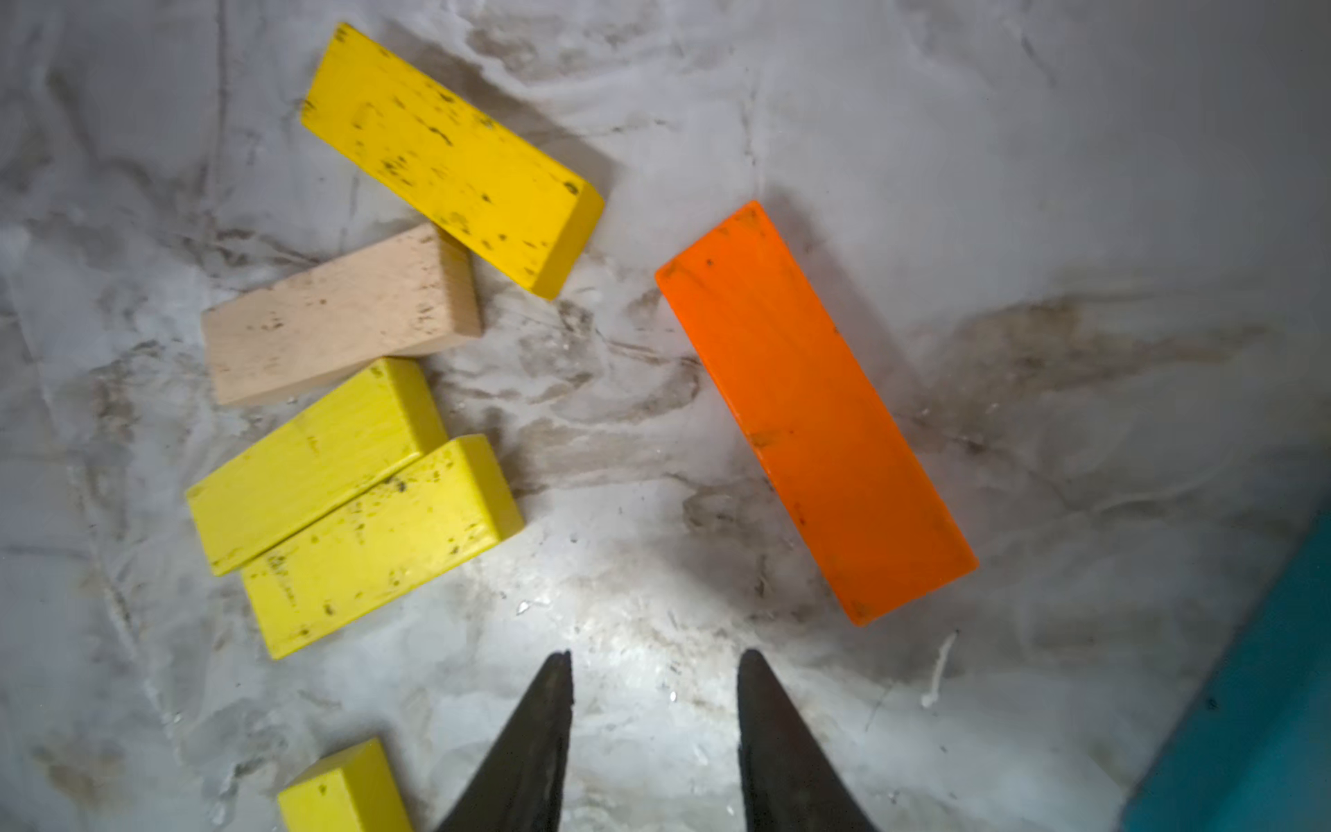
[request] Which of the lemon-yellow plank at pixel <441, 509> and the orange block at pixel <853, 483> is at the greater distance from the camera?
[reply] lemon-yellow plank
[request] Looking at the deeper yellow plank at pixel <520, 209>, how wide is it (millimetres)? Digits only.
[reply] 30
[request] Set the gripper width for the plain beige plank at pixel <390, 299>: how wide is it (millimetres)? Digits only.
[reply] 31
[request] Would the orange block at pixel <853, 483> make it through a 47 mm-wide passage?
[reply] yep
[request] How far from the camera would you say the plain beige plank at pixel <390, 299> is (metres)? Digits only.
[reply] 0.13
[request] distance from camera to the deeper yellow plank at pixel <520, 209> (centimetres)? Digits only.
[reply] 12
